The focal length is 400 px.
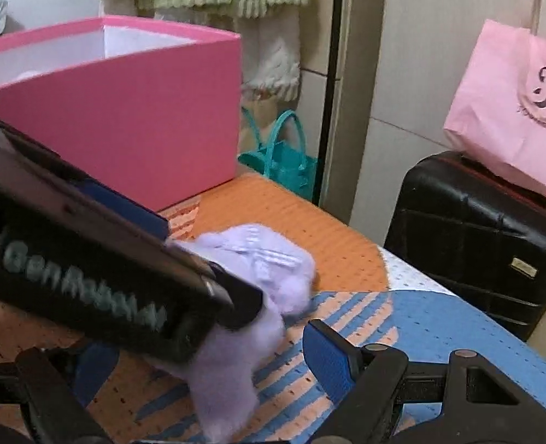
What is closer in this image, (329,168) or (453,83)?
(453,83)

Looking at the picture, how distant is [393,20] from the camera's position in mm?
811

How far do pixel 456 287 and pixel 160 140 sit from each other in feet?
2.088

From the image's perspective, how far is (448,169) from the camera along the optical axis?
0.697 metres

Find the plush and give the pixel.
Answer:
(271, 273)

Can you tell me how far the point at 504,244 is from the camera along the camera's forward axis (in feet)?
1.987

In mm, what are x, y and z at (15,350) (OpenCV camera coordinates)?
(-119, 60, 156)

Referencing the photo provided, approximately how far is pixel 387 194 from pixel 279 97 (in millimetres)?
442

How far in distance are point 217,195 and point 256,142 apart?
856 mm

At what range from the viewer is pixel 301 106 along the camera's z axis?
4.041ft

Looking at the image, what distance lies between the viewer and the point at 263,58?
111.5 centimetres

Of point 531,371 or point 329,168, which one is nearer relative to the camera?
point 531,371

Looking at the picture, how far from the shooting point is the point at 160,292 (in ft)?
0.258

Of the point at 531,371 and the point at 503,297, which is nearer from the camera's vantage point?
the point at 531,371

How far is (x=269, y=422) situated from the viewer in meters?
0.149

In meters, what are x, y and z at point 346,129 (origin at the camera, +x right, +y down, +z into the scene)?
(0.225, -0.276, 1.198)

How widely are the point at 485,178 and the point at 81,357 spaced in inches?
28.85

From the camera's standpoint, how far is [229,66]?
9.84 inches
